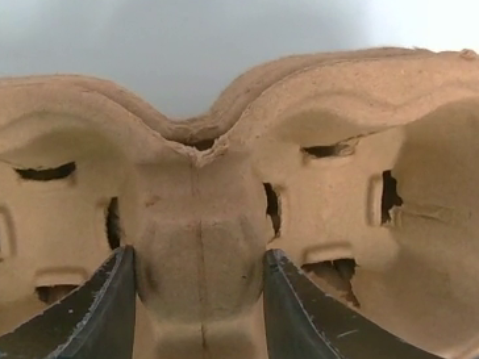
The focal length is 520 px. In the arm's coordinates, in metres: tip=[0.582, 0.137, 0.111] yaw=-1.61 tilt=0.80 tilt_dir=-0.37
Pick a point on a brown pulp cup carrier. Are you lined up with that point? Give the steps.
Brown pulp cup carrier: pixel (199, 176)
Going straight down, the gripper lands at: (200, 257)
Offset right in the image ≈ -0.003 m
Offset up in the image ≈ 0.025 m
Image right, in the arm's axes = (cos(yaw), sin(yaw)) = (cos(-1.61), sin(-1.61)) = (-0.039, -0.999)
Image up, in the arm's axes = (-sin(yaw), cos(yaw)) = (0.999, -0.039)
Move = offset right * image right + offset up * image up = -0.003 * (-0.039, -0.999) + 0.025 * (0.999, -0.039) = (0.025, 0.002) m
New position = tip + move = (0.582, 0.137) + (0.025, 0.002) = (0.607, 0.139) m
Distance to move = sqrt(0.025^2 + 0.002^2) = 0.025 m
Lined up (within 0.02 m)? 0.025 >= 0.02, so no
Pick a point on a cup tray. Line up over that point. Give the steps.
Cup tray: pixel (409, 183)
Going straight down, the gripper lands at: (200, 257)
Offset right in the image ≈ 0.083 m
Offset up in the image ≈ 0.016 m
Image right, in the arm's axes = (cos(yaw), sin(yaw)) = (cos(-1.61), sin(-1.61)) = (-0.039, -0.999)
Image up, in the arm's axes = (-sin(yaw), cos(yaw)) = (0.999, -0.039)
Move = offset right * image right + offset up * image up = 0.083 * (-0.039, -0.999) + 0.016 * (0.999, -0.039) = (0.013, -0.084) m
New position = tip + move = (0.582, 0.137) + (0.013, -0.084) = (0.595, 0.053) m
Distance to move = sqrt(0.013^2 + (-0.084)^2) = 0.085 m
Lined up already (within 0.02 m)? 0.085 >= 0.02, so no
